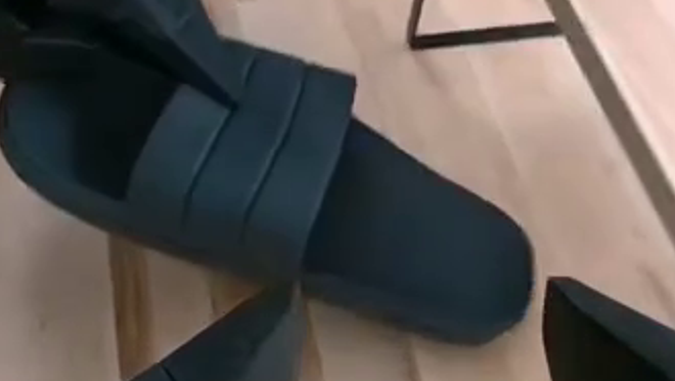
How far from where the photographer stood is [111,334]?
12.12 inches

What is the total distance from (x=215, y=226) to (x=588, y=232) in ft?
0.721

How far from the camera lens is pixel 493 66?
1.362 feet

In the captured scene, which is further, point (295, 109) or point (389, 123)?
point (389, 123)

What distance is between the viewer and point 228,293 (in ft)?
1.057

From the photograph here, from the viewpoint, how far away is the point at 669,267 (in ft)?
1.150

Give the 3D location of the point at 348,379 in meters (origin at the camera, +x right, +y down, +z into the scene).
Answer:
(0.006, 0.087, 0.306)

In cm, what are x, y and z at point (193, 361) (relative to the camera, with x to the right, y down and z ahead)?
(-1.6, 1.9, 7.5)

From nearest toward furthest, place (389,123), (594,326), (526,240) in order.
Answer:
(594,326), (526,240), (389,123)

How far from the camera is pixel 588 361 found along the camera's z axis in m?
0.087

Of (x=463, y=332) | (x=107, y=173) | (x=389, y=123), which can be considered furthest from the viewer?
(x=389, y=123)

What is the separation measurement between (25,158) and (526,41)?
1.037 ft

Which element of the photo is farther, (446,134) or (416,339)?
(446,134)

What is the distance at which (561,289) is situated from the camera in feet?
0.329

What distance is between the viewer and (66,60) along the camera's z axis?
0.230 m

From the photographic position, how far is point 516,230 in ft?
1.065

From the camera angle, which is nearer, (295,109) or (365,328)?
(295,109)

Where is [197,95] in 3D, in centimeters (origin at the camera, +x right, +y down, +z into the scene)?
(-4.9, -3.4, 23.8)

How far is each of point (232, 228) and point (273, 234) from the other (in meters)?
0.014

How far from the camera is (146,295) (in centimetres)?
31.8

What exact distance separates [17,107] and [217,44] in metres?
0.072

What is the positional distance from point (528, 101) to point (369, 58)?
102 mm

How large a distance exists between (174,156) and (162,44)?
3.8 cm
